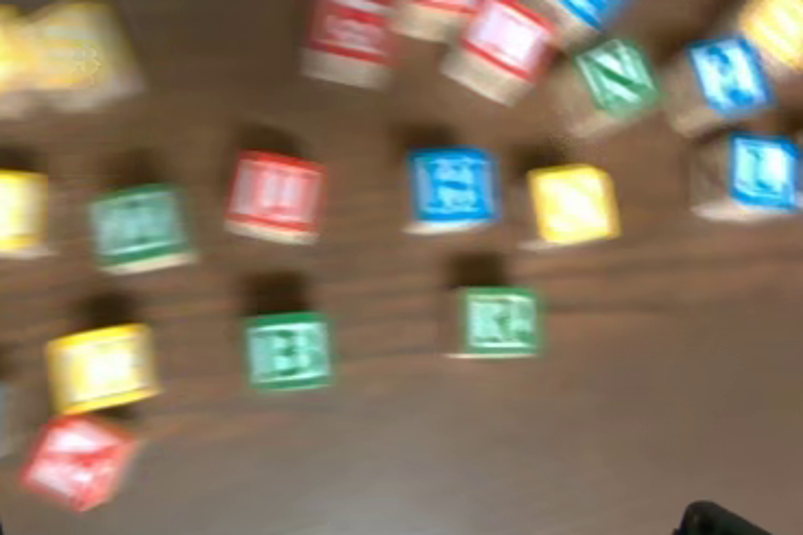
(1) how far away is the yellow block at (97,359) from the camera in this shot
Answer in millimetres.
Solution: 279
(2) I need the width of the yellow block at (97,359). Answer in millimetres.
Solution: 39
